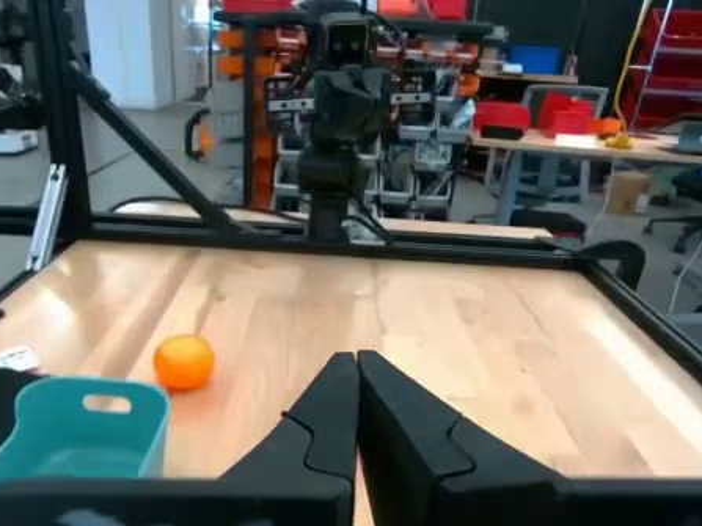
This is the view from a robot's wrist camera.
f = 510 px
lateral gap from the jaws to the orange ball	Left by 11.0 cm.
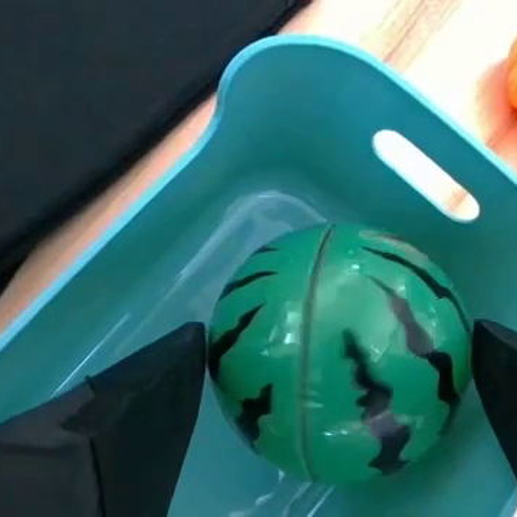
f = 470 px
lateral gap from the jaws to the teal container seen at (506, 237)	Right by 4.6 cm.
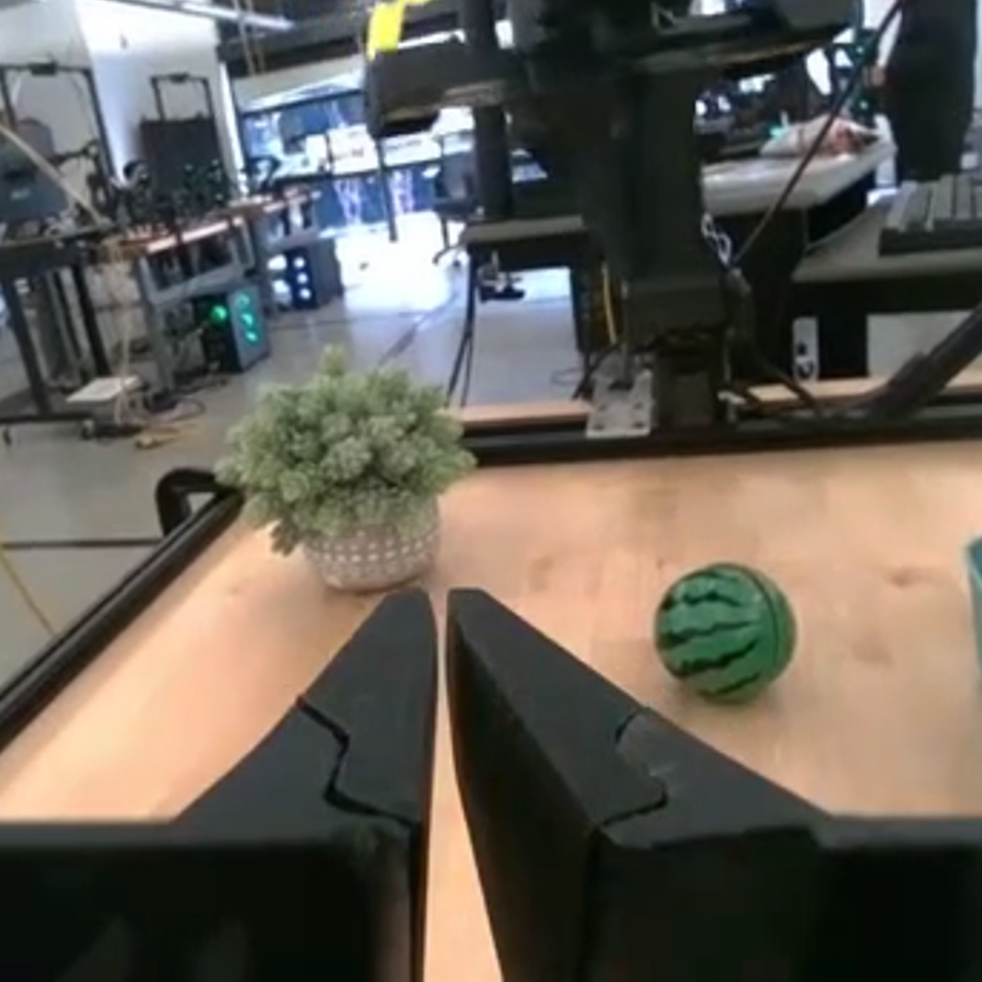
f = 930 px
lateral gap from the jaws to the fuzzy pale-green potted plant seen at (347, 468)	Left by 1.8 cm.
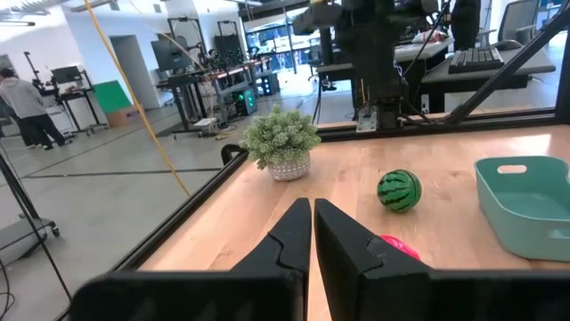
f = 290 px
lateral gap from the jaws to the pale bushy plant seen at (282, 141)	Left by 2.0 cm.
